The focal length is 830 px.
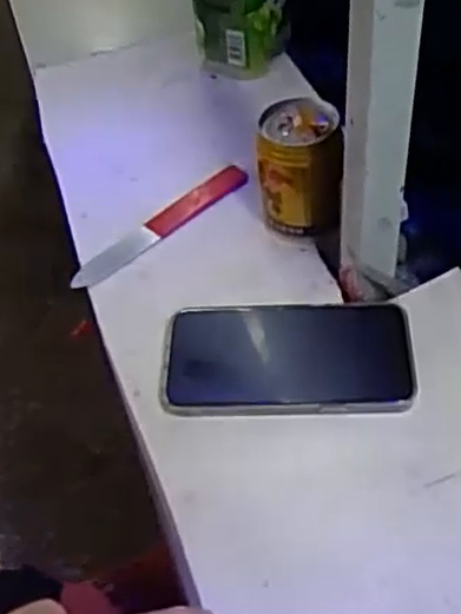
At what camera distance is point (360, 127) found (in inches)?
19.56

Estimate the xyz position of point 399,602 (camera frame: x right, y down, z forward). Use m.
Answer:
(0.091, 0.157, 0.459)

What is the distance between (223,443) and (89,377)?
0.932 metres

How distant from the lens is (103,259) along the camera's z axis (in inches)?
25.17

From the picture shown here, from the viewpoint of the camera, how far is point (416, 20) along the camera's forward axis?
417 mm

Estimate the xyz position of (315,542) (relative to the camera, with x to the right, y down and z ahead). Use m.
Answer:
(0.048, 0.131, 0.481)

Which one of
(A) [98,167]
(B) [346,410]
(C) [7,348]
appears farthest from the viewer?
(C) [7,348]

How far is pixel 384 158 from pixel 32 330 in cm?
109.4

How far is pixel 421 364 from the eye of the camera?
55.3 cm

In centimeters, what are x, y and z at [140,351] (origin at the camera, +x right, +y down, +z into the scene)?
(-6.0, 2.9, 57.0)

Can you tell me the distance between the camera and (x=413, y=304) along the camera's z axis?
576mm

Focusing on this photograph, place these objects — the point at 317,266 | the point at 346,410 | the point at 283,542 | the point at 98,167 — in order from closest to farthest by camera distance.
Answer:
the point at 283,542
the point at 346,410
the point at 317,266
the point at 98,167

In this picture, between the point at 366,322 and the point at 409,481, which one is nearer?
the point at 409,481

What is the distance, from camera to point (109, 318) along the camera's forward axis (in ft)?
1.948

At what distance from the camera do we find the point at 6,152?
6.152ft

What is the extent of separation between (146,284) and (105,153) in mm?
166

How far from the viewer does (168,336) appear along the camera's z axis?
57.8cm

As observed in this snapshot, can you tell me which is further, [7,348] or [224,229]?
[7,348]

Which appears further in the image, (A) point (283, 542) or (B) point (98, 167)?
(B) point (98, 167)

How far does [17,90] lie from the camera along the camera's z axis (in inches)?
76.32

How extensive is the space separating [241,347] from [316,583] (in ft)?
0.535

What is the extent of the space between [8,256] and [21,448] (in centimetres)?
37.0
